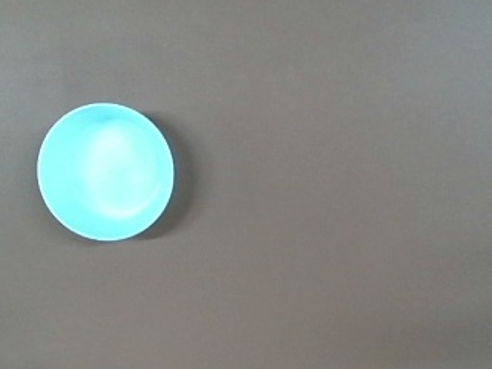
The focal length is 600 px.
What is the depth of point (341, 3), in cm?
52.7
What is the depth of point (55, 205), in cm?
53.7
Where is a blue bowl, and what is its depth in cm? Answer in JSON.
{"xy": [104, 155], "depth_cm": 55.4}
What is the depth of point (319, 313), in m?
0.574
